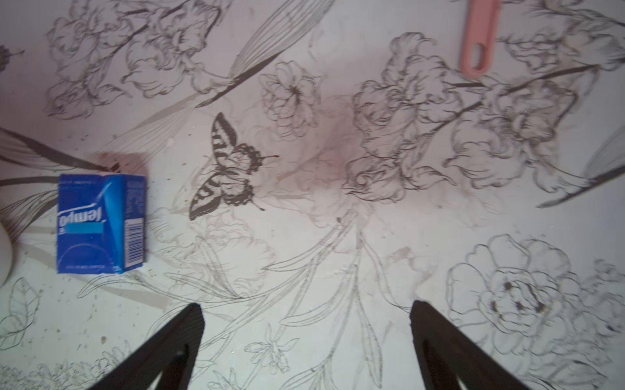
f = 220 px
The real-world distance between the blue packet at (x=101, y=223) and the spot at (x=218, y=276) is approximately 10cm.
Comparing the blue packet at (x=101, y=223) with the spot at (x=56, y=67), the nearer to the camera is the blue packet at (x=101, y=223).
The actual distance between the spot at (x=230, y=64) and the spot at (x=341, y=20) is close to 11cm.
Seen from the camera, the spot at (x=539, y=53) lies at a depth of 18cm.
